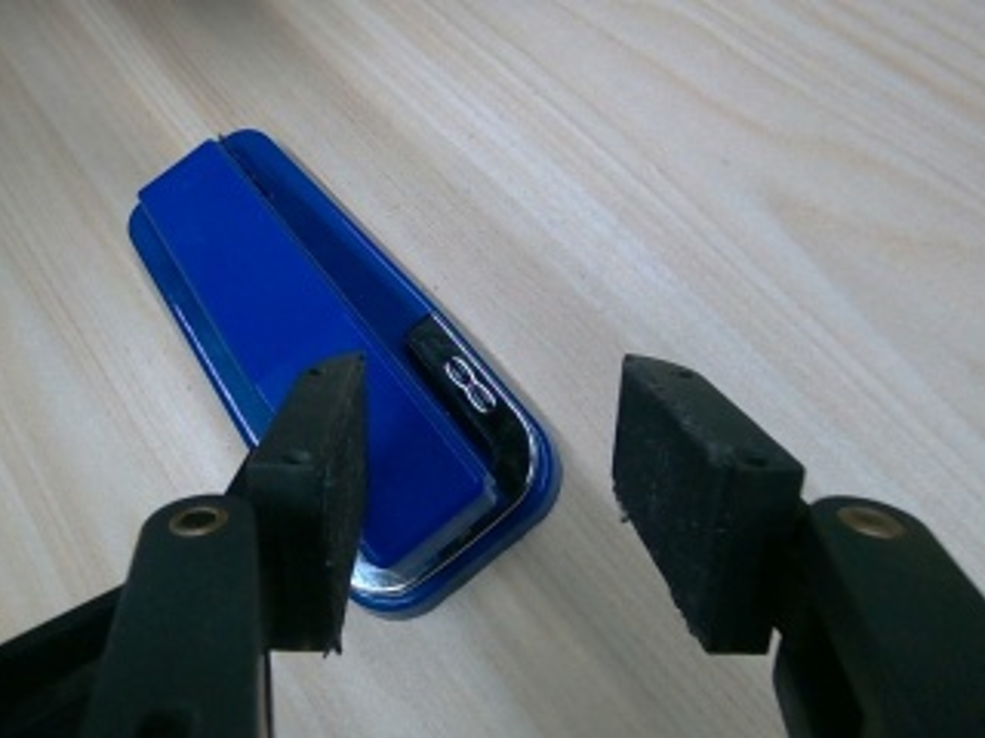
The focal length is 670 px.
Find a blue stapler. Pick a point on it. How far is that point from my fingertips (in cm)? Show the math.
Where the fingertips would meet: pixel (489, 407), depth: about 11.2 cm
Blue stapler: pixel (284, 293), depth: about 15.4 cm
Forward = object depth - fingertip depth = 15.4 - 11.2 = 4.2 cm
Right of the fingertips: about -4.4 cm
Down from the fingertips: about -2.4 cm
Total distance = sqrt(forward^2 + right^2 + down^2) = sqrt(4.2^2 + (-4.4)^2 + (-2.4)^2) = 6.5 cm
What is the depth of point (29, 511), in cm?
17.6
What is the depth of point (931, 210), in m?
0.161
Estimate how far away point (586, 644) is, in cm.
14.4
